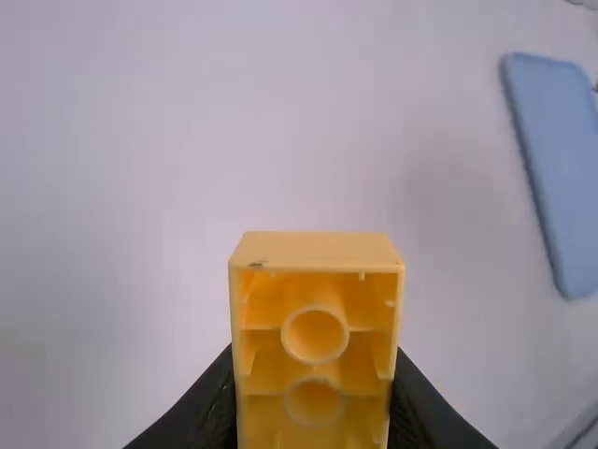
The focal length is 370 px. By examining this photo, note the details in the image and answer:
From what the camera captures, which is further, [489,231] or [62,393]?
[489,231]

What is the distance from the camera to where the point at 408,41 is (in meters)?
0.45

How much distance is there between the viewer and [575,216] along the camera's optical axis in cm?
57.3

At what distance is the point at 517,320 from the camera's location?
465mm

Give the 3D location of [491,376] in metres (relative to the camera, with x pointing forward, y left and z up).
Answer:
(0.422, -0.215, -0.173)

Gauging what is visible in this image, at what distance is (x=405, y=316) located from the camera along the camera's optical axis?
372 mm

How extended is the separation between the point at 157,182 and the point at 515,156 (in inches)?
19.45

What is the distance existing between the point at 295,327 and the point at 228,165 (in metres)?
0.25

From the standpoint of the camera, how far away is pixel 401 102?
424 millimetres

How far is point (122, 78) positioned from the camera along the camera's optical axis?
272mm

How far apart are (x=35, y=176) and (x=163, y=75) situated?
0.12 meters

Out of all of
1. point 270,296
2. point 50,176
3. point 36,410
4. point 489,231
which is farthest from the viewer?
point 489,231

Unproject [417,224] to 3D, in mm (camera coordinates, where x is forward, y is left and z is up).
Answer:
(403, -122, 3)

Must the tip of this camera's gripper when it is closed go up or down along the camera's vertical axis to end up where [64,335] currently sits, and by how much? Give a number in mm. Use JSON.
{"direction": "down", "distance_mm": 33}

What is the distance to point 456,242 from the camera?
431 millimetres

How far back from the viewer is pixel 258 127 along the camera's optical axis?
1.061 feet

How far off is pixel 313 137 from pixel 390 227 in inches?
4.80

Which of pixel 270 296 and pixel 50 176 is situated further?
pixel 50 176

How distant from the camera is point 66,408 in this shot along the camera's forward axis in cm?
22.3

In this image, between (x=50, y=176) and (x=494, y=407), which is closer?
(x=50, y=176)

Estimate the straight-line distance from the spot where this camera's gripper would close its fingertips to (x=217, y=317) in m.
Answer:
0.20

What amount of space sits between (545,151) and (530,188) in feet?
0.26

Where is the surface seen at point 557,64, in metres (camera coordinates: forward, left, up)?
(0.630, -0.436, 0.286)

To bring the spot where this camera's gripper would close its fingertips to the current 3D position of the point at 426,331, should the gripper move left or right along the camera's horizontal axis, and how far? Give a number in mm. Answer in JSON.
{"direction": "right", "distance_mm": 126}

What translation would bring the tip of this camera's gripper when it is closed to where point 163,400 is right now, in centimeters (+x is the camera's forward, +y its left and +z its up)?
(15.5, 10.0, -8.5)

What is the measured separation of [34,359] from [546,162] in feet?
2.17

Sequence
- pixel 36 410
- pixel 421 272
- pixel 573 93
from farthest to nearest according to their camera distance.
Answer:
pixel 573 93, pixel 421 272, pixel 36 410
